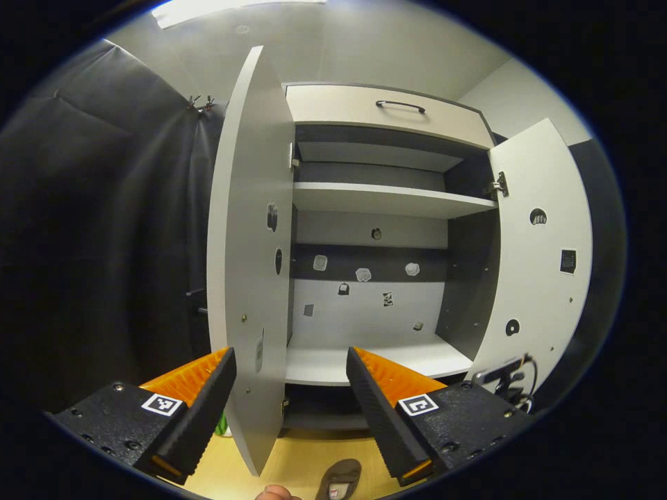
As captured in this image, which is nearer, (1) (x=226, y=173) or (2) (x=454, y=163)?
(1) (x=226, y=173)

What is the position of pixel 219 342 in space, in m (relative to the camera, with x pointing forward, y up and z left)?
(0.139, -0.081, 0.084)

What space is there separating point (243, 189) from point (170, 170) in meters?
0.799

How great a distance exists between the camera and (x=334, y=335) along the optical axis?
65.5 centimetres

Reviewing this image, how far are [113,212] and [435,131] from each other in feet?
3.056

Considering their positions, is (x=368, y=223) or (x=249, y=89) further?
(x=368, y=223)

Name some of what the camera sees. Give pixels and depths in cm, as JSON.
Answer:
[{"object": "dark handle", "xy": [400, 105], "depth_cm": 41.3}, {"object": "cabinet", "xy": [376, 201], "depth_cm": 49.7}]

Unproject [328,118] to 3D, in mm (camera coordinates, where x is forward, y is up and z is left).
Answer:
(400, 319, -3)

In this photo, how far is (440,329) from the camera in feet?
2.204

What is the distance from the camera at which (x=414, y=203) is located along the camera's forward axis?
49.3cm

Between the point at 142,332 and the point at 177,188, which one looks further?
the point at 177,188

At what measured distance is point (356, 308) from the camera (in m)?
0.654

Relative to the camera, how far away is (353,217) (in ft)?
2.075

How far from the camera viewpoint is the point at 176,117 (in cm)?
61.8

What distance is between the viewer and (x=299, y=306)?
2.072 feet

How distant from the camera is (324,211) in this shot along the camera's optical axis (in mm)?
622

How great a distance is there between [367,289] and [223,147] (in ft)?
1.919

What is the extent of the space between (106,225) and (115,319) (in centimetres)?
33.8
